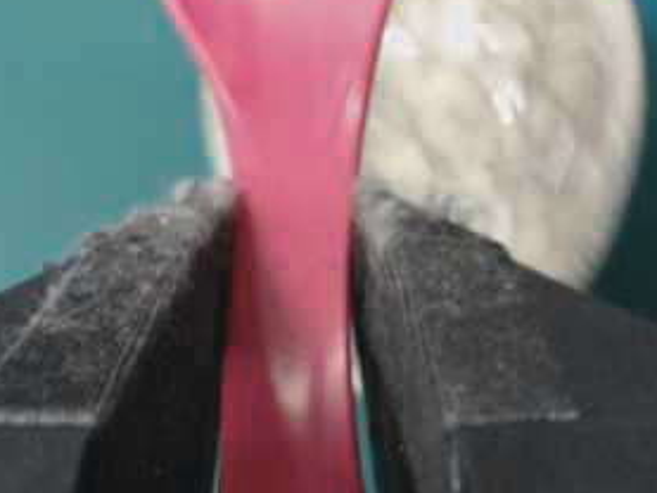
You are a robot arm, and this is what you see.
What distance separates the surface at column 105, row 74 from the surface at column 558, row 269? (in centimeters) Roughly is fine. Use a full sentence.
The distance of the surface at column 105, row 74 from the surface at column 558, row 269 is about 9 cm.

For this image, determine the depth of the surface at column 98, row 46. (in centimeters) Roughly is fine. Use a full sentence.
Seen from the camera, the surface at column 98, row 46 lies at a depth of 27 cm.

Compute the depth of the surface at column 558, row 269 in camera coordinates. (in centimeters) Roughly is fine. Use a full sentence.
From the viewpoint of this photo, the surface at column 558, row 269 is 20 cm away.

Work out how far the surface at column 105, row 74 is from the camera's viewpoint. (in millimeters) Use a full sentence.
In camera coordinates, the surface at column 105, row 74 has a depth of 262 mm.

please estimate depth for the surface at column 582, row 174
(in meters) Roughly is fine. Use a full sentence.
Measured from the camera, the surface at column 582, row 174 is 0.21 m away.

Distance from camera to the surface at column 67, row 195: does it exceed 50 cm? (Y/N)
N

